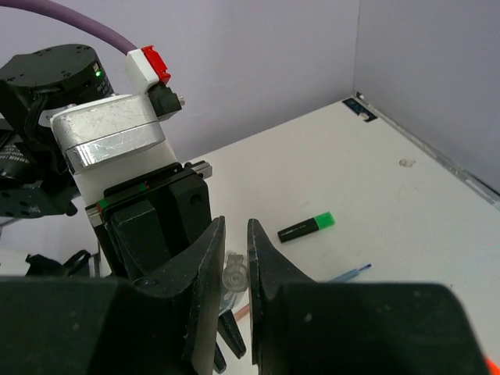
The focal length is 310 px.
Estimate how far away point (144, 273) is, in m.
0.17
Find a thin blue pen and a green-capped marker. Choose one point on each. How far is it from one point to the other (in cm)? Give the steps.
Thin blue pen: at (353, 272), depth ≈ 47.4 cm
Green-capped marker: at (306, 226), depth ≈ 52.0 cm
Difference across the image ≈ 9.2 cm
Depth difference = 52.0 − 47.4 = 4.6 cm
Total distance = √(difference across the image² + depth difference²) = √(9.2² + 4.6²) = 10.3 cm
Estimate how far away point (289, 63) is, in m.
0.74
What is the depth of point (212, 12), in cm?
59.5
